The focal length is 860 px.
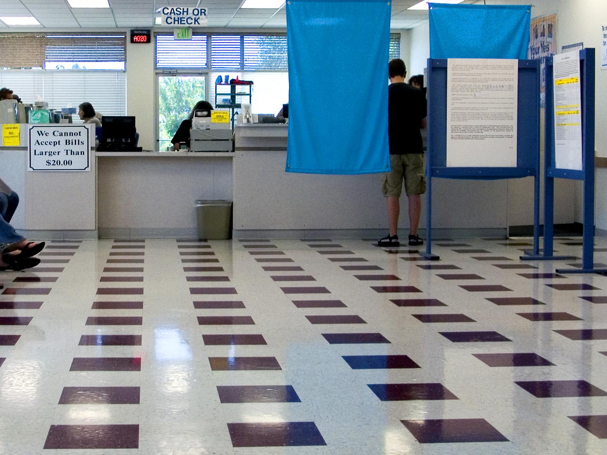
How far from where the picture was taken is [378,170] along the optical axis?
6.95 meters

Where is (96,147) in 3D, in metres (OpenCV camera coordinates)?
(-1.95, -0.75, 7.89)

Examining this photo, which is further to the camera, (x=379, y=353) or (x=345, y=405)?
(x=379, y=353)

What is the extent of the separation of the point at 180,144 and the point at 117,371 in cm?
570

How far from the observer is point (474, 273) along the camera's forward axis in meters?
6.06

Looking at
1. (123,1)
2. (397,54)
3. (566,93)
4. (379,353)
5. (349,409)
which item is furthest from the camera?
(397,54)

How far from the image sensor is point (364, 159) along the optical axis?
7.00 meters

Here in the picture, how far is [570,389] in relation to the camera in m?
3.23

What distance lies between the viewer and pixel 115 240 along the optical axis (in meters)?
7.78

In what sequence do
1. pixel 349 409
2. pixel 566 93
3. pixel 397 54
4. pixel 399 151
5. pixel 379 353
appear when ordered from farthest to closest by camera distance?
pixel 397 54 > pixel 399 151 > pixel 566 93 > pixel 379 353 > pixel 349 409

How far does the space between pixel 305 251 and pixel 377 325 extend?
293 centimetres

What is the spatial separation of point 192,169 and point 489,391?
5.26 meters

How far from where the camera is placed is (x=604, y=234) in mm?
8893

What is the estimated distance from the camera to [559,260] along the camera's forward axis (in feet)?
22.2

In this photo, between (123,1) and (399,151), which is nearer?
(399,151)

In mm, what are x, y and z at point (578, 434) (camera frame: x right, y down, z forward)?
(809, 612, 2737)

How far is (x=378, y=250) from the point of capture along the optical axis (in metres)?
7.32

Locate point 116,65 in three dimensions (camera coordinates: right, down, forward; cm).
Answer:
(-326, -283, 1457)

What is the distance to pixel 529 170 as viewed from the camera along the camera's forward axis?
676cm

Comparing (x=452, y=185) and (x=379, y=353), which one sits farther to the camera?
(x=452, y=185)

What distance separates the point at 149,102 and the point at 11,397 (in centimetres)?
1195

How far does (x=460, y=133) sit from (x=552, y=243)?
1420 millimetres

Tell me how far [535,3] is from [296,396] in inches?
328
